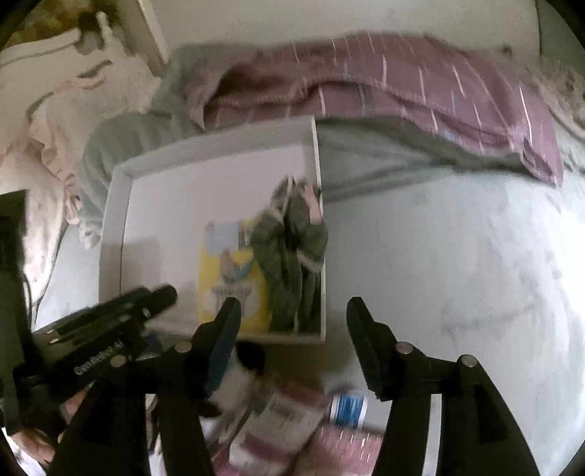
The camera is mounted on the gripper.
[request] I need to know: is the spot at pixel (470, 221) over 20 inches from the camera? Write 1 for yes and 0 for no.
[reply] 0
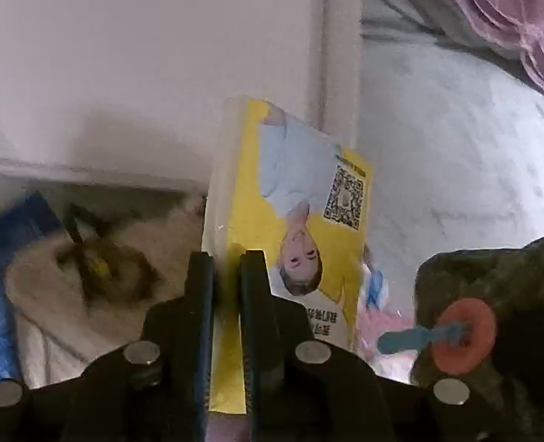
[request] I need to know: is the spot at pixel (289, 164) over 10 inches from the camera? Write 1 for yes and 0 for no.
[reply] 0
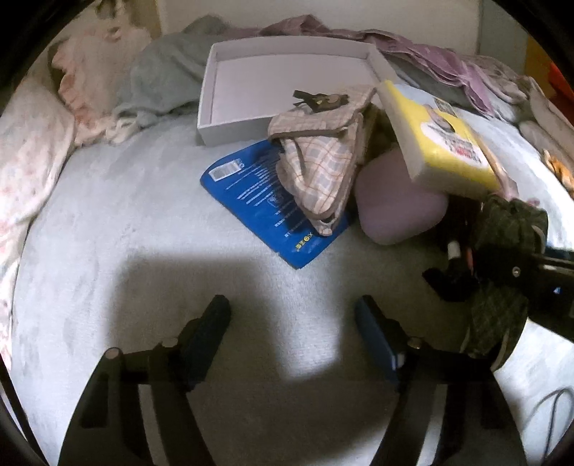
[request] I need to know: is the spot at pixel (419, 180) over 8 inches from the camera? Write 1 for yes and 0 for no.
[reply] 0
